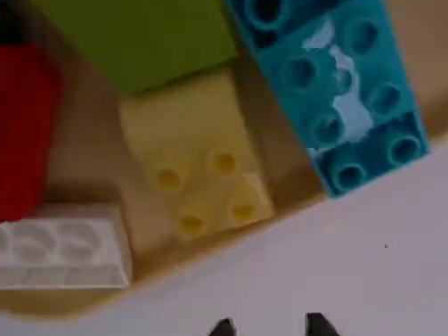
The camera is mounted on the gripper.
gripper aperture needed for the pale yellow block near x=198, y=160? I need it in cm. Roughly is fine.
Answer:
3 cm
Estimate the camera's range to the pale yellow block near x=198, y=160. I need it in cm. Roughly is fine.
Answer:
10 cm
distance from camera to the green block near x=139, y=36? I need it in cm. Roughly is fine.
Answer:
8 cm
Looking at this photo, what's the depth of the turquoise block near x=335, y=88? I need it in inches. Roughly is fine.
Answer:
3 in
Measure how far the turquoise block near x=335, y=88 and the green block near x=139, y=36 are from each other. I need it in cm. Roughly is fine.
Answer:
5 cm
